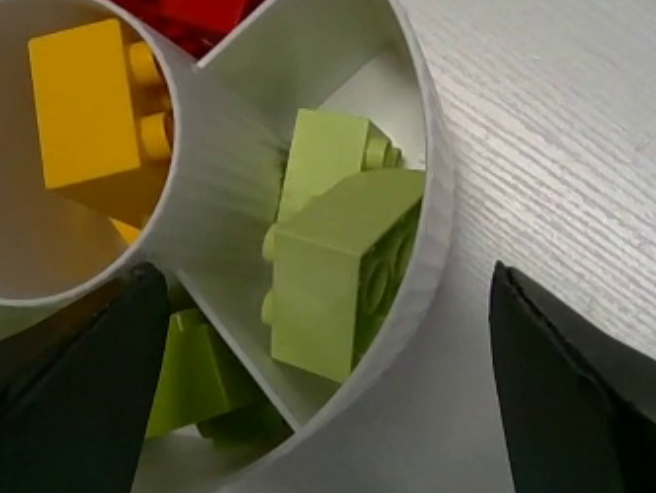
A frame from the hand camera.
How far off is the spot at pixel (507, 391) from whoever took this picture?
5.3 inches.

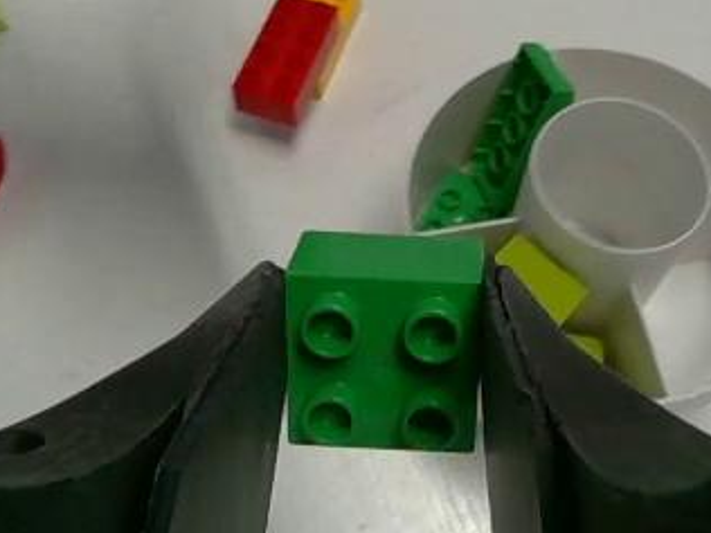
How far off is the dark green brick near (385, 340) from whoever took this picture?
5.5 inches.

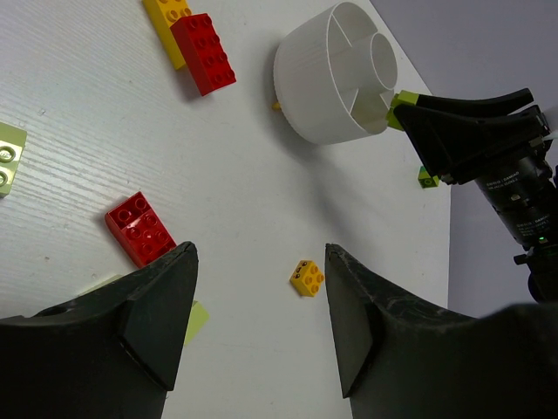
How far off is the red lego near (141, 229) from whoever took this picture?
10.5 inches.

